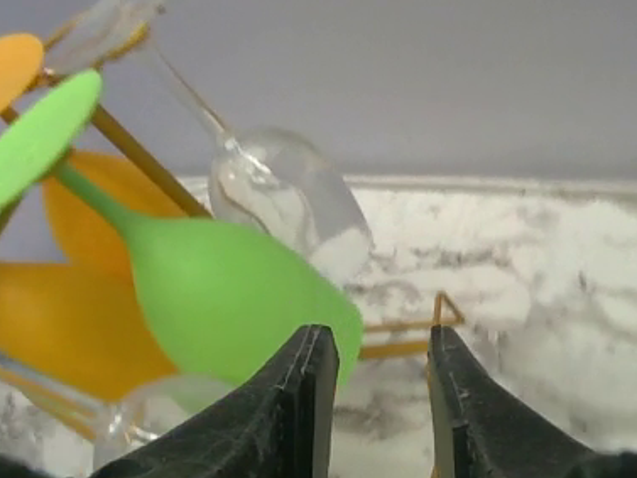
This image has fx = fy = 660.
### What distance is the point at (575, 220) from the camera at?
Estimated at 0.537 m.

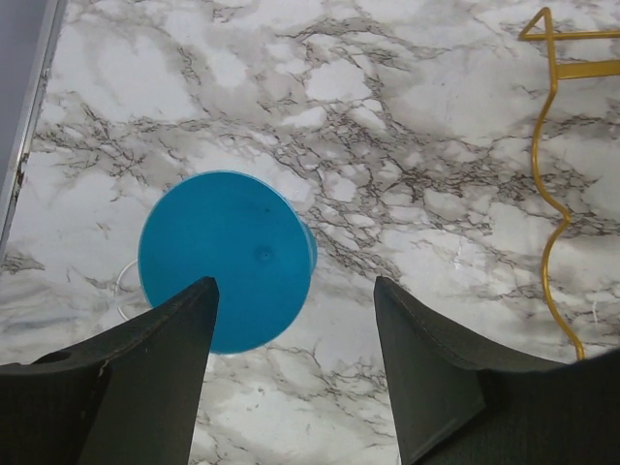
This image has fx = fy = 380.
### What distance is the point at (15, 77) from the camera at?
Estimated at 0.363 m.

